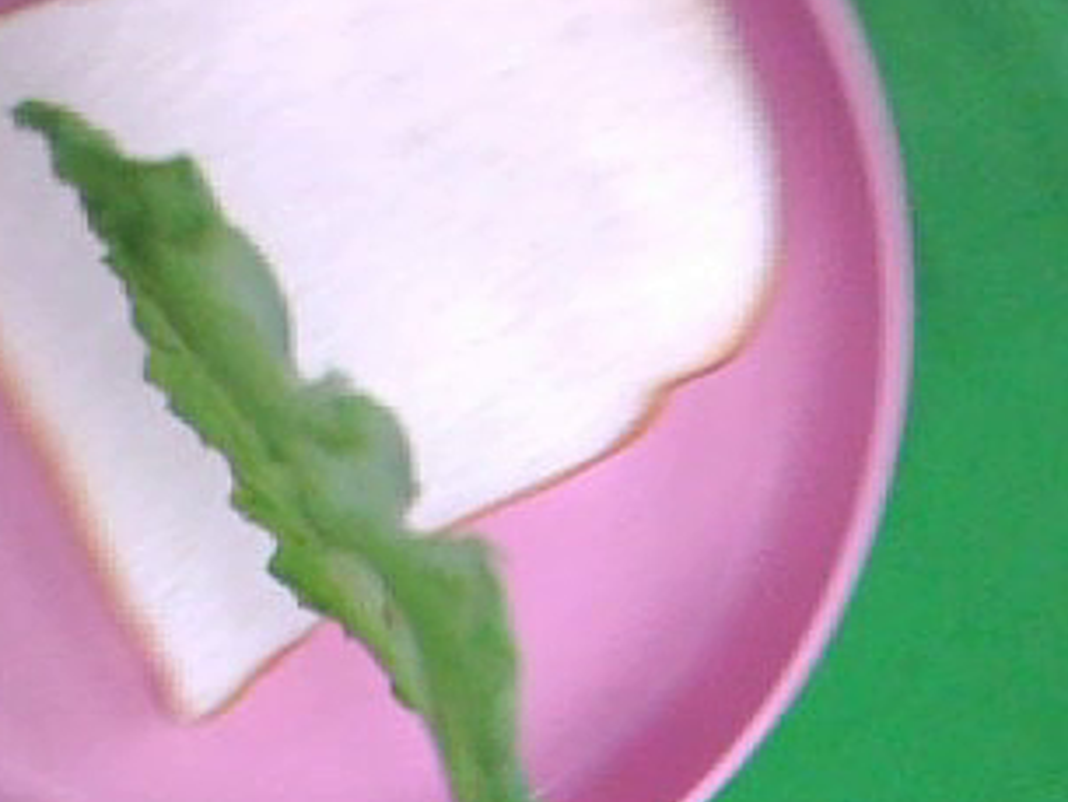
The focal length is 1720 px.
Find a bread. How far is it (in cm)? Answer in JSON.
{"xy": [435, 169], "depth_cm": 27.6}
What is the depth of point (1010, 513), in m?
0.35
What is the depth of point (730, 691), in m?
0.30
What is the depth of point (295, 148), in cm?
26.8
